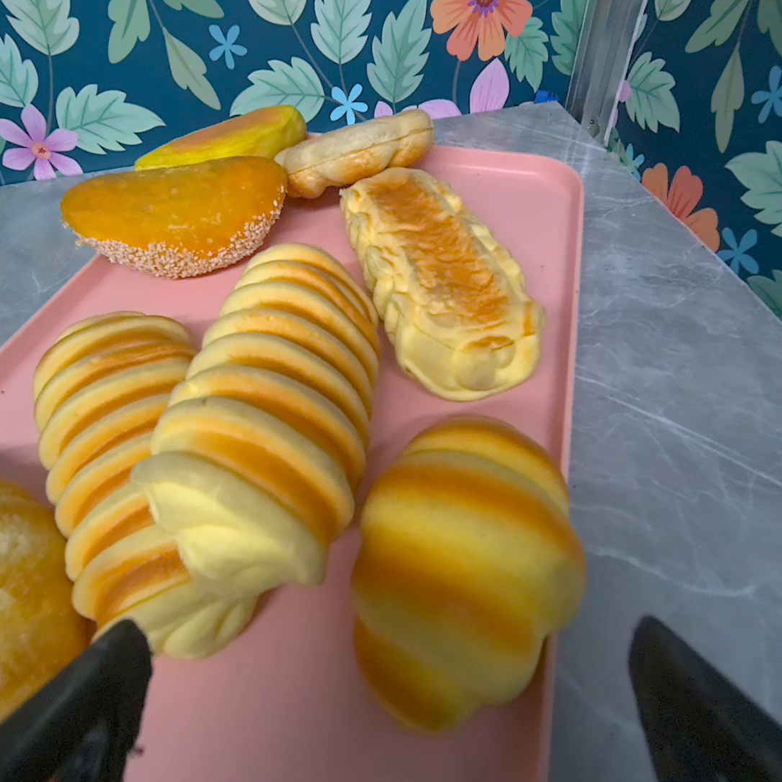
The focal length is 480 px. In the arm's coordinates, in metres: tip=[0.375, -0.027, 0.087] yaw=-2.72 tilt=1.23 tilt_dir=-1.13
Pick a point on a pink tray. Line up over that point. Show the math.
Pink tray: at (267, 732)
Going straight down, the gripper lands at: (391, 701)
Offset right in the image: about -0.038 m
Offset up in the image: about -0.003 m
Image right, in the arm's axes = (cos(yaw), sin(yaw)) = (cos(-2.72), sin(-2.72)) = (-0.912, -0.409)
Image up, in the arm's axes = (-sin(yaw), cos(yaw)) = (0.409, -0.912)
Move = offset right * image right + offset up * image up = -0.038 * (-0.912, -0.409) + (-0.003) * (0.409, -0.912) = (0.033, 0.018) m
Goal = tip + move = (0.375, -0.027) + (0.033, 0.018) = (0.408, -0.009) m
Distance to move = sqrt(0.033^2 + 0.018^2) = 0.038 m
Lined up before moving (within 0.02 m)? 0.038 >= 0.02, so no
